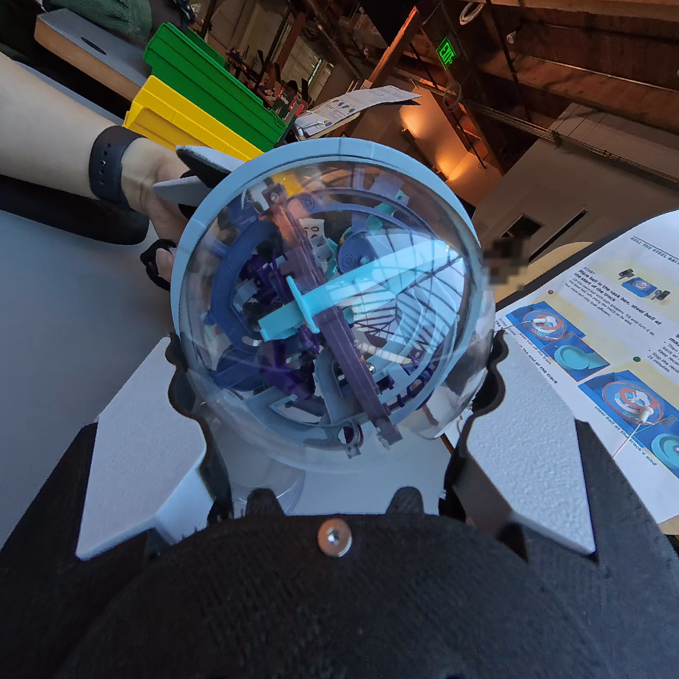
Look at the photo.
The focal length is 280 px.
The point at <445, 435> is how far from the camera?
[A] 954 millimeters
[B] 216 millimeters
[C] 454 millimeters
[C]
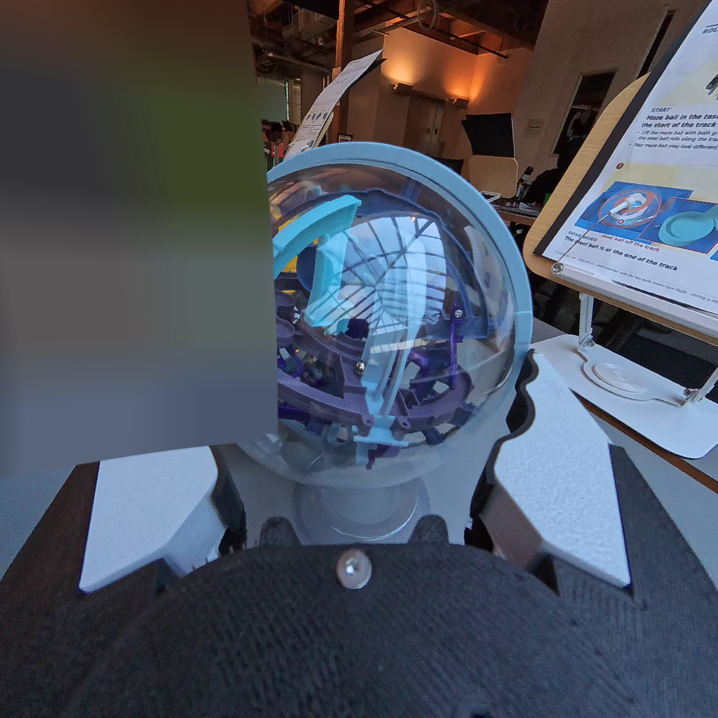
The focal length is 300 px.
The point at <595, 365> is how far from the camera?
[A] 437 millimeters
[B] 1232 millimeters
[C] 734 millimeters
[A]
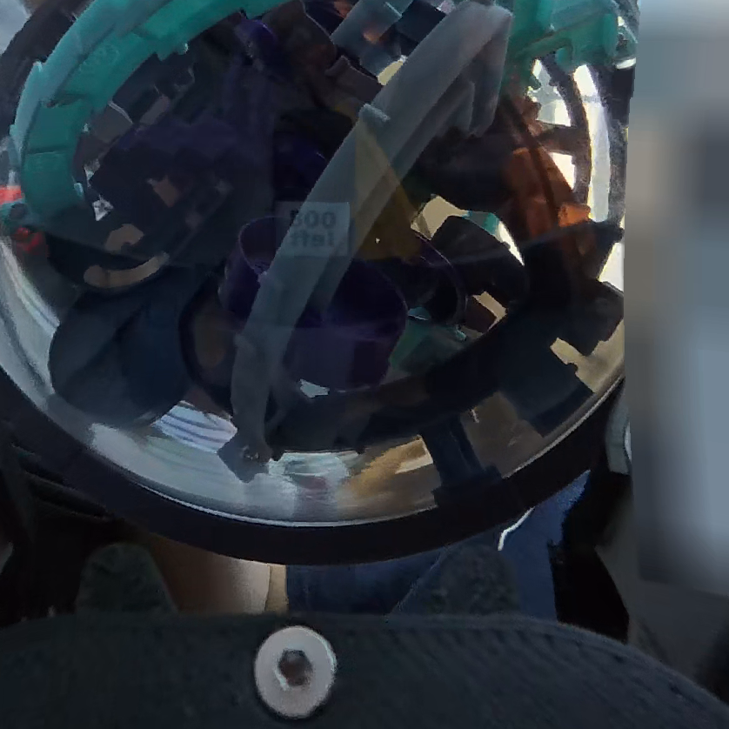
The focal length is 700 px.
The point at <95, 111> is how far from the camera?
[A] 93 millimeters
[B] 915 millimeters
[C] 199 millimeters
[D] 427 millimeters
[A]
